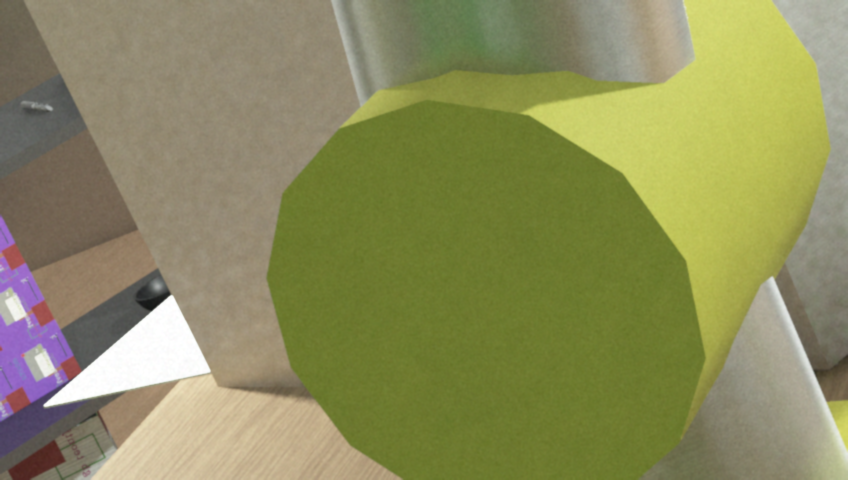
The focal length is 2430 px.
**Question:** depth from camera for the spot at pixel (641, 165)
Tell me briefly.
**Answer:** That's 0.507 m.

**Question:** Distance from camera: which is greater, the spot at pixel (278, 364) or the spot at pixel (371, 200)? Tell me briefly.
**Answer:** The spot at pixel (278, 364).

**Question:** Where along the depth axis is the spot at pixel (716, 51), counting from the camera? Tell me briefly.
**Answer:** About 0.556 m.

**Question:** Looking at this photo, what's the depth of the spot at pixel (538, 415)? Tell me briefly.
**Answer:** The spot at pixel (538, 415) sits about 0.534 m away.

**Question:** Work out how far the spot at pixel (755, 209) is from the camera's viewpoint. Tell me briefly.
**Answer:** Depth: 0.546 m.

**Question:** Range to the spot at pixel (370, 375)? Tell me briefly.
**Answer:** Roughly 0.547 m.

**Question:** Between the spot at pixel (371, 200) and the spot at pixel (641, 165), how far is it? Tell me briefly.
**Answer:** Looks like 0.060 m.

